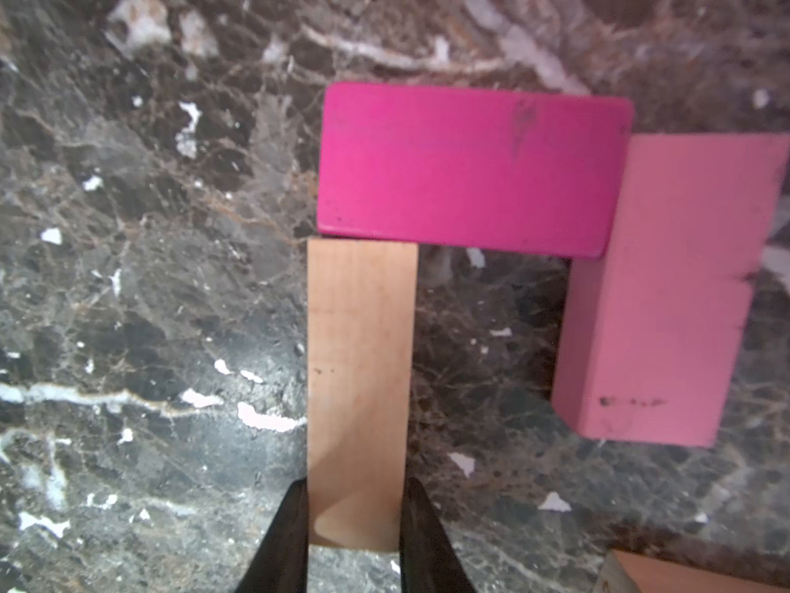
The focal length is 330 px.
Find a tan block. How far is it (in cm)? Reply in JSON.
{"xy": [361, 360], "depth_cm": 7.7}
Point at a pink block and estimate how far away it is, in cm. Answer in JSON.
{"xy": [671, 293], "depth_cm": 6.8}
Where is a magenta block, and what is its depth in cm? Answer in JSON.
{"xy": [471, 170], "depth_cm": 6.8}
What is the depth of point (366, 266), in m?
0.07
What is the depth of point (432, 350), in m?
0.09
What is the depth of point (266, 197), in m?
0.09
